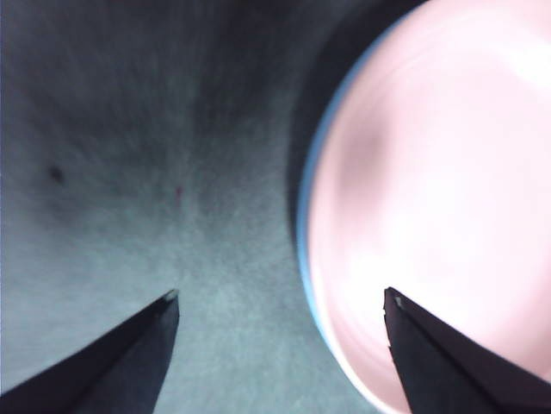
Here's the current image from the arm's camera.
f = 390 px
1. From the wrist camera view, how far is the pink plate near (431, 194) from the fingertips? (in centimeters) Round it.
11
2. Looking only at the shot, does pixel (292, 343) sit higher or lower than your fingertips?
lower
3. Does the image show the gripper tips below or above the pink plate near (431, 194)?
below
